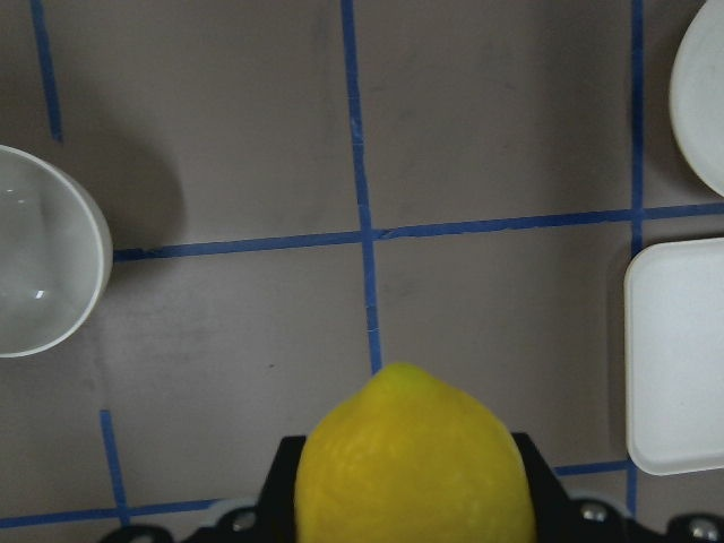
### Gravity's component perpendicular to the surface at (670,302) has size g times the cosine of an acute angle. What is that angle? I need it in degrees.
around 0 deg

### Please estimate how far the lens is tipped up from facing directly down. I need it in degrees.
around 9 deg

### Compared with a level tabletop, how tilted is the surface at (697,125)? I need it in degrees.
around 11 deg

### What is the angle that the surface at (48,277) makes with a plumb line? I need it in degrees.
around 78 deg

